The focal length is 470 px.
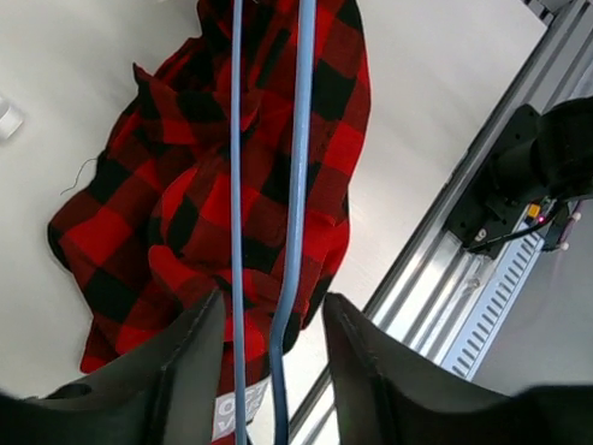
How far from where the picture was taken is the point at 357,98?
37.0 centimetres

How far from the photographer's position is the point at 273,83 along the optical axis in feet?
1.163

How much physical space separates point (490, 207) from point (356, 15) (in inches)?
10.39

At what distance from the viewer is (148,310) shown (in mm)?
364

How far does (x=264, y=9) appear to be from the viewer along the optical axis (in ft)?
1.204

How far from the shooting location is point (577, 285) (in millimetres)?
562

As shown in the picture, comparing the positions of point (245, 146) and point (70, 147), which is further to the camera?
point (70, 147)

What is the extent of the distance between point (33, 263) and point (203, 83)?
8.42 inches

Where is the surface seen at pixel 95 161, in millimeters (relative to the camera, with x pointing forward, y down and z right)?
(406, -53, -176)

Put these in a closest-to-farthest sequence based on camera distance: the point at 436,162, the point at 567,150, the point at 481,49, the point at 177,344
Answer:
the point at 177,344 < the point at 567,150 < the point at 436,162 < the point at 481,49

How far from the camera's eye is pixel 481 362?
19.56 inches

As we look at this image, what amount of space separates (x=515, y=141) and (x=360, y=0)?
24.1cm

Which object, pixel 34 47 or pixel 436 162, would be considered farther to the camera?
pixel 436 162

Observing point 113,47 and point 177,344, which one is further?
point 113,47

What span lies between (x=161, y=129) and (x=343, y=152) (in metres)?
0.148

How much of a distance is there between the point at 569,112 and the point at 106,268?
42.0 cm

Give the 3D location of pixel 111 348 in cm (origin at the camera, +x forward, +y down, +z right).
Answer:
(37.1, 10.2, -15.1)

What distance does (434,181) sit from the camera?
52.3 cm

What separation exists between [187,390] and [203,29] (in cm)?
42.0

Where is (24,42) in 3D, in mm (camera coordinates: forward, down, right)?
(405, -158, -238)

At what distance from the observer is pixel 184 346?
92mm

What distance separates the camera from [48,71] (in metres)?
0.407

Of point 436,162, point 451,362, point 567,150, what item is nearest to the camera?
point 567,150
